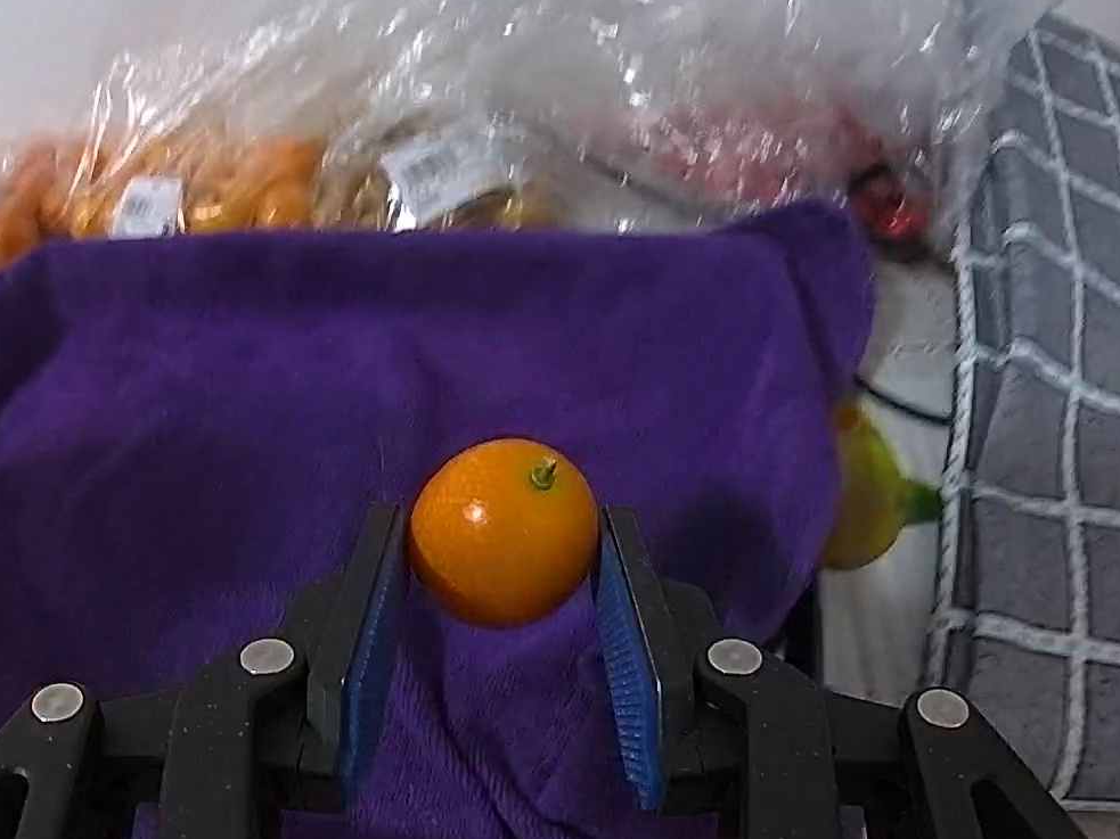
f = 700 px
Is the large orange seen at (508, 518) wider than what fits between fingers that open to 70 mm? Reply YES or NO.

NO

Where the large orange seen at (508, 518) currently is, that's where the grey checked cloth seen at (1090, 221) should go; what's the move in the camera's left/right, up/down and forward/back directions?

left by 208 mm, down by 70 mm, back by 76 mm

